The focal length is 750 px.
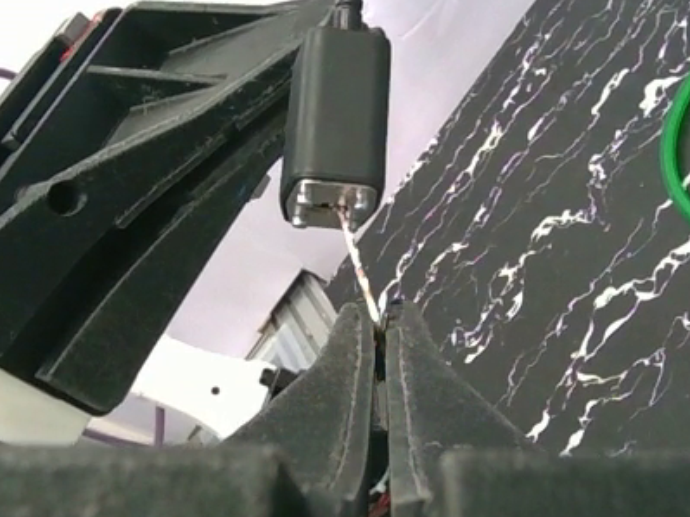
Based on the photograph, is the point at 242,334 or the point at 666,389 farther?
the point at 242,334

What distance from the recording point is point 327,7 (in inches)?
6.87

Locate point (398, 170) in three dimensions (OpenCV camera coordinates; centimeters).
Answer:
(6.5, -10.5, 88.5)

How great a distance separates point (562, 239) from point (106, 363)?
0.498 metres

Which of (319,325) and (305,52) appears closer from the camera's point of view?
(305,52)

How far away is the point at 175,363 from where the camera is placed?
0.580 metres

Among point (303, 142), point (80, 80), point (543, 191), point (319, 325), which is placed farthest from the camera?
point (319, 325)

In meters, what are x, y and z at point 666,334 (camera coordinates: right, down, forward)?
(0.225, 0.053, 0.512)

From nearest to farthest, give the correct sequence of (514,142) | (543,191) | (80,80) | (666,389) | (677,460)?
(677,460) → (80,80) → (666,389) → (543,191) → (514,142)

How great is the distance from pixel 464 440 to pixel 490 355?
56.5 cm

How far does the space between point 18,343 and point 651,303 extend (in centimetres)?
45.6

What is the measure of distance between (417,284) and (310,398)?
0.667 meters

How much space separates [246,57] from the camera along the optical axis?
18.6cm

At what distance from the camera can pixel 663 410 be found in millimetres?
488

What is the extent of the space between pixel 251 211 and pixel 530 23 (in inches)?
15.14

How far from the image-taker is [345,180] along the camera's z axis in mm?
147

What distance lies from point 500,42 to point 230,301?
1.463ft

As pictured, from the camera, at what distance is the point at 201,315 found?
0.917 metres

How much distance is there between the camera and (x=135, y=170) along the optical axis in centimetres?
18.3

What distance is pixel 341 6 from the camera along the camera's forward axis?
16.2cm

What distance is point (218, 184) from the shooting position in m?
0.193

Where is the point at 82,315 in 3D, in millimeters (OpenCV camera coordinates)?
(-67, 14, 198)

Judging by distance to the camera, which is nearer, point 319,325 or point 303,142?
point 303,142
